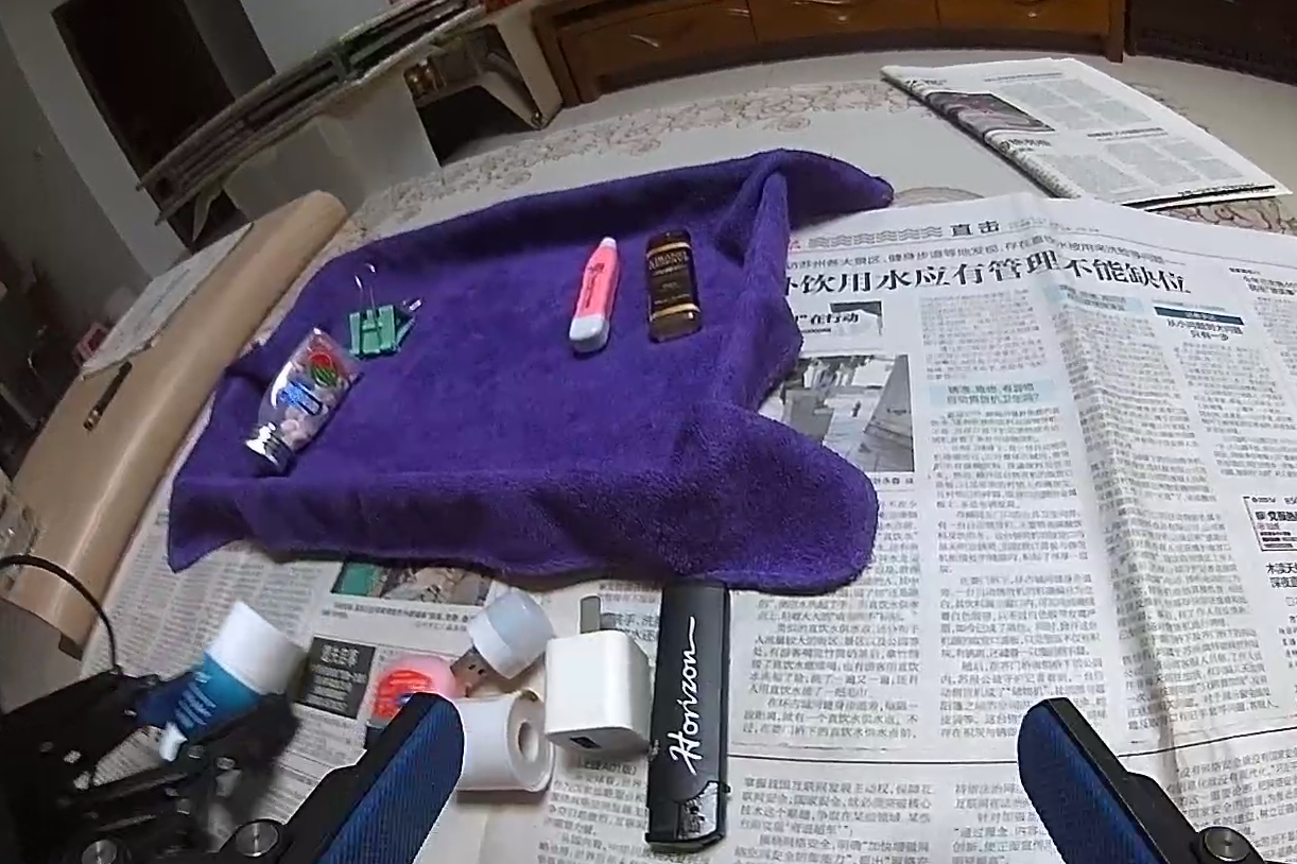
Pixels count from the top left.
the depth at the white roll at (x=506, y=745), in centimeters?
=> 15.8 cm
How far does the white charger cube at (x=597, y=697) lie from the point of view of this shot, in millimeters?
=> 163 mm
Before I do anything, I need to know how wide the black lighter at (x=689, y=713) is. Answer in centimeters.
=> 2.1 cm
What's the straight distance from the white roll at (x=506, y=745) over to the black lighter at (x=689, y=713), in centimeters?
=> 5.0 cm
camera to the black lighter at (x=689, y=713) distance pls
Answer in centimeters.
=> 17.0 cm
